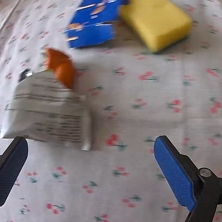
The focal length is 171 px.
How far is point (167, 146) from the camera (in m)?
0.091
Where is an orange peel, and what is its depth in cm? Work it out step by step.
Location: (61, 66)
Opposite edges: (46, 48), (74, 81)
Span in the image = sqrt((74 - 46)**2 + (81 - 48)**2) = 43 px
True span ~ 4.8 cm
Depth = focal length * true span / span in the image = 171 * 4.8 / 43 = 19.1 cm
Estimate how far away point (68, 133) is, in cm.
15.4
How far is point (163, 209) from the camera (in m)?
0.112
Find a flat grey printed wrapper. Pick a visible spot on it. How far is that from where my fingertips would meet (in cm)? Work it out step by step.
Where the fingertips would meet: pixel (92, 138), depth ~ 12.9 cm
Flat grey printed wrapper: pixel (48, 115), depth ~ 15.3 cm
Forward = object depth - fingertip depth = 15.3 - 12.9 = 2.4 cm
Right of the fingertips ~ -4.0 cm
Down from the fingertips ~ -1.5 cm
Distance = sqrt(forward**2 + right**2 + down**2) = sqrt(2.4**2 + (-4.0)**2 + (-1.5)**2) = 4.9 cm
